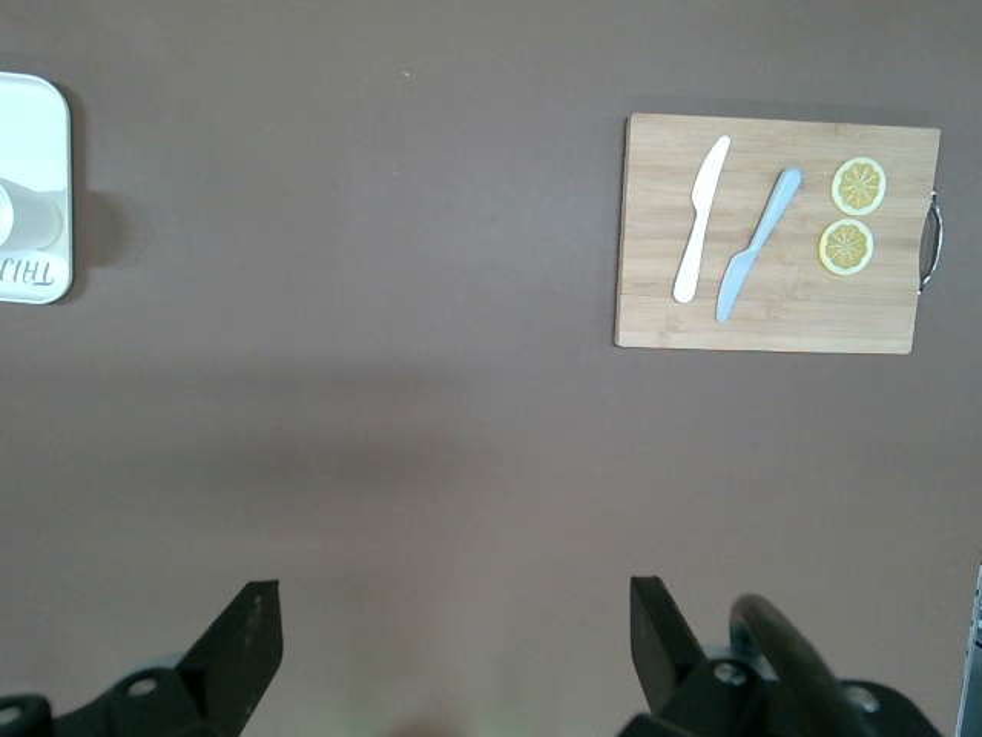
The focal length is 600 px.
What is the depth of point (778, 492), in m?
0.679
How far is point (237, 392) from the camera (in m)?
0.633
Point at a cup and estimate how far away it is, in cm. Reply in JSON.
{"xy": [28, 215], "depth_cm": 54.2}
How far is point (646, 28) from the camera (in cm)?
60.0
